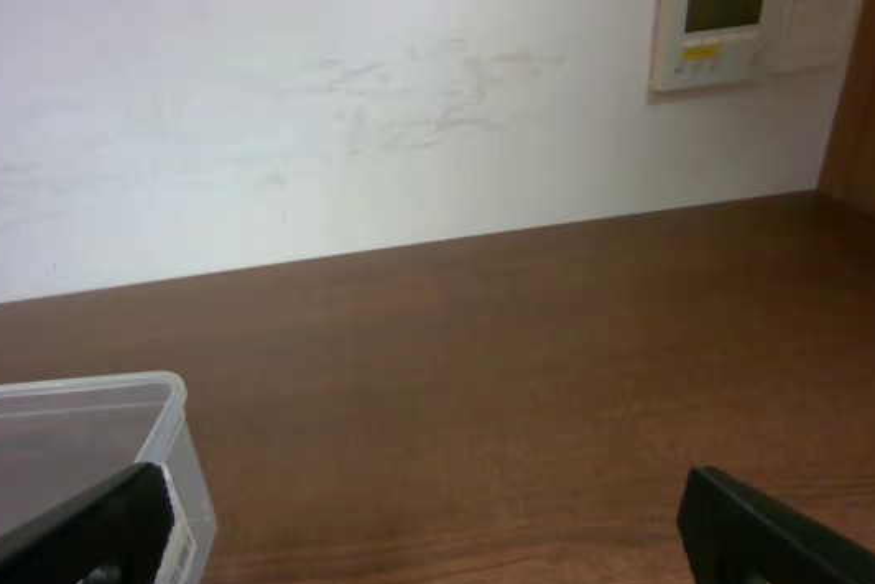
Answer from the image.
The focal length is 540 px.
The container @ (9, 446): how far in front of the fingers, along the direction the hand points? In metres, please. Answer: 0.147 m
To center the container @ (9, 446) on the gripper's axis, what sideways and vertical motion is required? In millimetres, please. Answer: Left 218 mm, then down 118 mm
